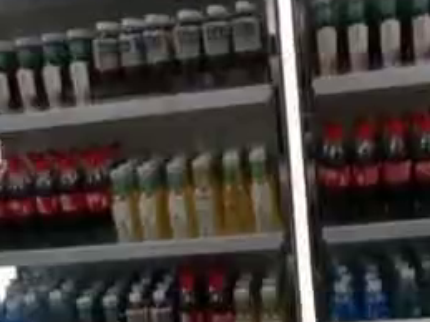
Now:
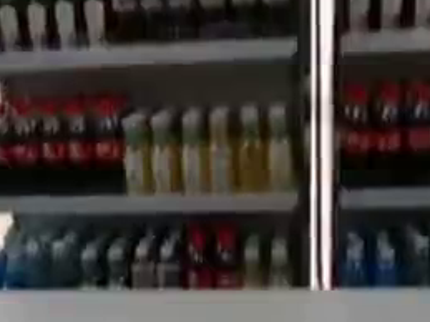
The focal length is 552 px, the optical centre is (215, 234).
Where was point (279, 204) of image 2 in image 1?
[266, 244]
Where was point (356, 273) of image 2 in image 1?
[345, 307]
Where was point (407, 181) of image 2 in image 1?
[388, 214]
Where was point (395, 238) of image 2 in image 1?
[384, 270]
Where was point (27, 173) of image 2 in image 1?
[23, 227]
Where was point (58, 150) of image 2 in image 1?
[51, 203]
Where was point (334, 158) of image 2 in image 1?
[312, 196]
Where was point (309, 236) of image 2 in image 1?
[296, 274]
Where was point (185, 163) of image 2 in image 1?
[171, 209]
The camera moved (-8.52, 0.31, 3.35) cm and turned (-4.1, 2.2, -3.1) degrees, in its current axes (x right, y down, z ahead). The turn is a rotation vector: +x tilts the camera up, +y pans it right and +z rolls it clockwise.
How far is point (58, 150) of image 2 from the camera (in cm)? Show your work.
Match in image 1: (51, 203)
Lens distortion: small
With the camera's turn undone = (51, 203) rotated by (4.1, -2.2, 3.1) degrees = (29, 153)
Shift in x = 29 - 58 = -29 px
Pixels from centre = 29 - 215 = -186 px
Depth = (focal length * move right - pixels from centre * move ahead) / shift = (552 * (-8.52) - (-186) * 3.35) / (-29) = (-4703.04 - (-623.1)) / (-29) = -4079.94 / (-29) = 140.7 cm
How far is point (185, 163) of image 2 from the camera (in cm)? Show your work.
Match in image 1: (171, 209)
Lens distortion: small
With the camera's turn undone = (171, 209) rotated by (4.1, -2.2, 3.1) degrees = (152, 166)
Shift in x = 152 - 185 = -33 px
Pixels from centre = 152 - 215 = -63 px
Depth = (focal length * move right - pixels from centre * move ahead) / shift = (552 * (-8.52) - (-63) * 3.35) / (-33) = (-4703.04 - (-211.05)) / (-33) = -4491.99 / (-33) = 136.1 cm
